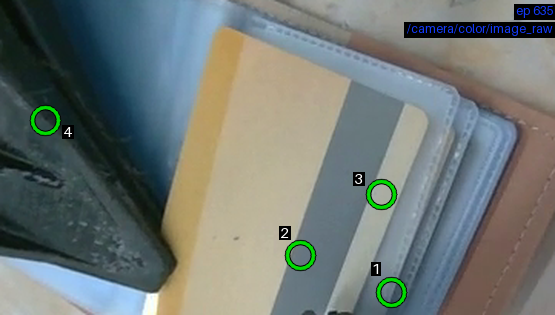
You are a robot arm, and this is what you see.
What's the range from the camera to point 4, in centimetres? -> 15.3cm
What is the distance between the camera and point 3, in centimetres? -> 14.6cm
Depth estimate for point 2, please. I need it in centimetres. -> 15.6cm
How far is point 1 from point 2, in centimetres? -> 2.3cm
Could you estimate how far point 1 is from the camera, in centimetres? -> 15.0cm
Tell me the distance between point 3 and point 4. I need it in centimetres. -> 7.5cm
